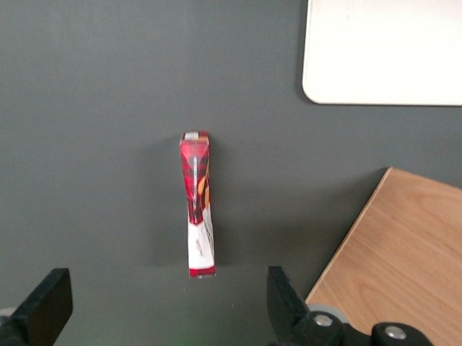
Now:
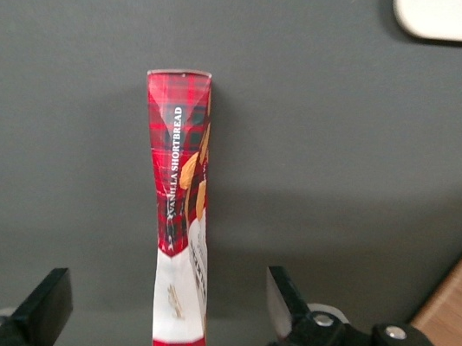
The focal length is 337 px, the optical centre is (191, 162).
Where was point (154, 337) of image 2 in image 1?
[190, 267]
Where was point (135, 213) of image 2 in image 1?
[170, 207]
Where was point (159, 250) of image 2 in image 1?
[189, 222]
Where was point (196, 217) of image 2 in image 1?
[205, 207]
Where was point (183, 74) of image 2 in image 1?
[196, 143]
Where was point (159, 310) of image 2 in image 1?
[191, 252]
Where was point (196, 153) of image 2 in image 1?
[204, 176]
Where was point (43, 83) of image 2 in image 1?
[115, 140]
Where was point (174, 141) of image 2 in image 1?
[194, 173]
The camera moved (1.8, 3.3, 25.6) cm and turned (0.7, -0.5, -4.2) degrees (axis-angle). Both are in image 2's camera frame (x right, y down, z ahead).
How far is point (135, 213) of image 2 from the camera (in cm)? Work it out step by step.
Same point in image 1: (170, 207)
Lens distortion: small
With the camera's turn undone = (170, 207) rotated by (-0.7, 0.5, 4.2) degrees = (170, 210)
Shift in x = 170 − 135 = 35 px
Pixels from centre = 170 − 191 = -21 px
Depth = (focal length × move right − pixels from centre × move ahead) / shift = (337 × 1.8 − (-21) × 25.6) / 35 = (606.6 − (-537.6)) / 35 = 1144.2 / 35 = 32.7 cm
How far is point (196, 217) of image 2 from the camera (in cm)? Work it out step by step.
Same point in image 1: (205, 207)
Lens distortion: small
With the camera's turn undone = (205, 207) rotated by (-0.7, 0.5, 4.2) degrees = (204, 212)
Shift in x = 204 − 196 = 8 px, too small to triangulate
Estimated depth ≈ 25.9 cm
